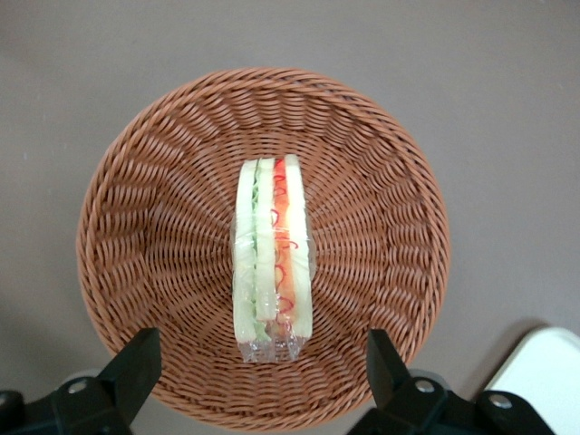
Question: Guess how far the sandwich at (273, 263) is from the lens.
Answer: 227 mm.

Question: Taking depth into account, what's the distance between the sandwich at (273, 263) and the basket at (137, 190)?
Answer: 142 mm.

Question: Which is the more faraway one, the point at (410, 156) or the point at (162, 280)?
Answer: The point at (162, 280).

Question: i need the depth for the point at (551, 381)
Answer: 358 mm.

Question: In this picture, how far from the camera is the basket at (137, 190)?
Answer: 289 mm.

